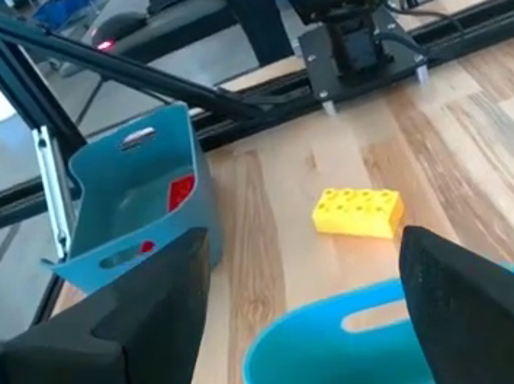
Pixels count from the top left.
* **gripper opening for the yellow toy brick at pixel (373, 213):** 36 millimeters
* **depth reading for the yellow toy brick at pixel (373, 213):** 350 millimeters
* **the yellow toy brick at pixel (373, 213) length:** 68 millimeters
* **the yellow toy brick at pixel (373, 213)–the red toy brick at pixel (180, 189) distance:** 208 millimeters
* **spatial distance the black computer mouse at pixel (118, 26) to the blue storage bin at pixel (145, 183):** 496 millimeters
